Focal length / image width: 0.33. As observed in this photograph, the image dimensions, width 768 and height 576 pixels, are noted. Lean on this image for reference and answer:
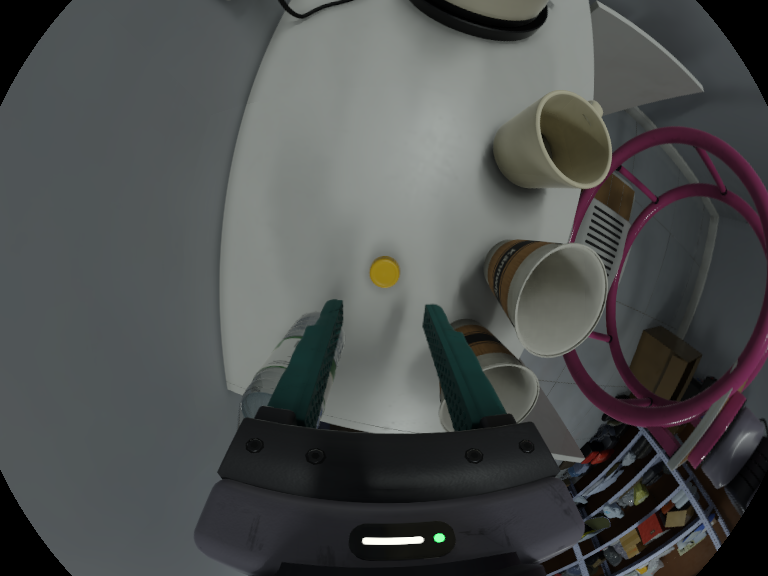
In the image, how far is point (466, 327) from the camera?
25.2cm

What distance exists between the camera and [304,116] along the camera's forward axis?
21.5cm

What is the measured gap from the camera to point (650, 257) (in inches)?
38.84

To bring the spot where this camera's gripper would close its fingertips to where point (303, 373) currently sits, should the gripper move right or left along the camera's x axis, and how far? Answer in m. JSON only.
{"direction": "left", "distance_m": 0.030}

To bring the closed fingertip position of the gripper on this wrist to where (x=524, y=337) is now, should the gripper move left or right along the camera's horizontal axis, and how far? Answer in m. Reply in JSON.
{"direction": "right", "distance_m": 0.109}

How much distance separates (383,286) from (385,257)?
2.9 centimetres

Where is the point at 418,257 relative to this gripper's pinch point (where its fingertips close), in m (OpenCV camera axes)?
(0.036, -0.048, 0.093)

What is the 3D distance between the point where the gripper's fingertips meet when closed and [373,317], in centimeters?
11.8

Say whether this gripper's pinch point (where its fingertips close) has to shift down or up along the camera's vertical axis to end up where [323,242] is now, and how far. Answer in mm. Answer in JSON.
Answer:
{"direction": "up", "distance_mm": 64}

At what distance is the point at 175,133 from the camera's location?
134mm

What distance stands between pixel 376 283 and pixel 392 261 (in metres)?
0.028

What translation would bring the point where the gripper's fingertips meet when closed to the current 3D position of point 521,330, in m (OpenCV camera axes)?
(0.113, 0.018, 0.021)

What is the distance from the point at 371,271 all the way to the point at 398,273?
0.027m

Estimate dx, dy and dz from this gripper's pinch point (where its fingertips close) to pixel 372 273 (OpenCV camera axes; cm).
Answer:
(-1.1, -3.1, 8.6)

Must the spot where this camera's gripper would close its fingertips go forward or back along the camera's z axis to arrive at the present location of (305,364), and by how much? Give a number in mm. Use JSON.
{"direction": "back", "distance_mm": 72}

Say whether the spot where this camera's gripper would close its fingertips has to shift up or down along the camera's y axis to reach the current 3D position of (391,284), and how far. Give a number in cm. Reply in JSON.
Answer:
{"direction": "up", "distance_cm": 2.0}

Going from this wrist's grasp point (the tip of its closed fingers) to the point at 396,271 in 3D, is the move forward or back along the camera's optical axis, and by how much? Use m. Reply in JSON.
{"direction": "forward", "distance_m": 0.085}

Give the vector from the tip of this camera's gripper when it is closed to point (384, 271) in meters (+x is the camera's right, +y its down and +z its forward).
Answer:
(0.001, -0.033, 0.085)

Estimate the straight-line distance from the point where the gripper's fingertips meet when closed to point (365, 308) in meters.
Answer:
0.115

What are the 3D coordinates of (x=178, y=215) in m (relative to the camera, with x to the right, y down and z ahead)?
(-0.189, -0.067, 0.176)
